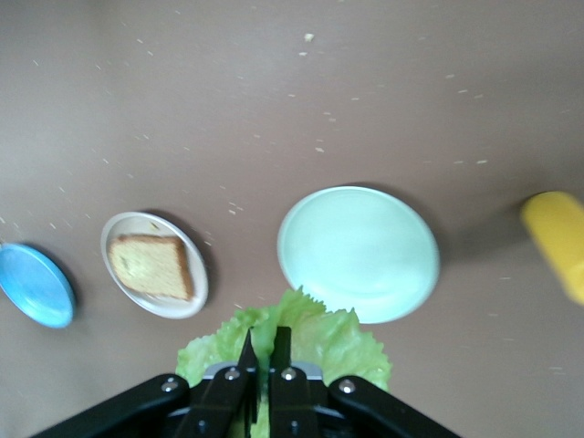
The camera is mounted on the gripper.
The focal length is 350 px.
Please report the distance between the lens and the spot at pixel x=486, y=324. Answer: 455 millimeters
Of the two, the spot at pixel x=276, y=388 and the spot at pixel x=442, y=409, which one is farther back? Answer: the spot at pixel x=442, y=409
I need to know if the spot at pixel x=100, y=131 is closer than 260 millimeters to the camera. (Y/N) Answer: N
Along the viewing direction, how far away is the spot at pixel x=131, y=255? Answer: 585 millimeters
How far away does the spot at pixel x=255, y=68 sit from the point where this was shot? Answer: 412 millimeters
